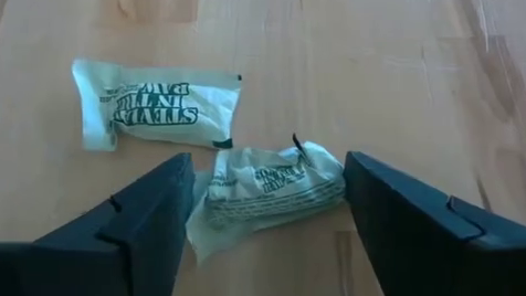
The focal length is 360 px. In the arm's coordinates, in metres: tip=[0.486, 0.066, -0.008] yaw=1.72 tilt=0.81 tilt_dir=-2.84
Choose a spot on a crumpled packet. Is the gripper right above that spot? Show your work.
Crumpled packet: at (267, 185)
Where the gripper would land: (277, 174)
Error right in the picture: about -0.002 m
Error up in the picture: about -0.005 m
Picture right, in the arm's axes = (cos(yaw), sin(yaw)) = (cos(1.72), sin(1.72)) = (-0.149, 0.989)
Picture up, in the arm's axes = (-sin(yaw), cos(yaw)) = (-0.989, -0.149)
Move = error right * picture right + error up * picture up = -0.002 * (-0.149, 0.989) + (-0.005) * (-0.989, -0.149) = (0.005, -0.001) m
Target = tip + move = (0.486, 0.066) + (0.005, -0.001) = (0.491, 0.065) m
Distance to move = sqrt(0.005^2 + (-0.001)^2) = 0.005 m
Lined up (within 0.02 m)? 0.005 < 0.02, so yes
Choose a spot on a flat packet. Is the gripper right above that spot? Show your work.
Flat packet: at (157, 104)
Where the gripper would land: (277, 174)
Error right in the picture: about -0.036 m
Error up in the picture: about 0.022 m
Picture right, in the arm's axes = (cos(yaw), sin(yaw)) = (cos(1.72), sin(1.72)) = (-0.149, 0.989)
Picture up, in the arm's axes = (-sin(yaw), cos(yaw)) = (-0.989, -0.149)
Move = error right * picture right + error up * picture up = -0.036 * (-0.149, 0.989) + 0.022 * (-0.989, -0.149) = (-0.016, -0.039) m
Target = tip + move = (0.486, 0.066) + (-0.016, -0.039) = (0.470, 0.027) m
Distance to move = sqrt((-0.016)^2 + (-0.039)^2) = 0.042 m
Lined up (within 0.02 m)? 0.042 >= 0.02, so no
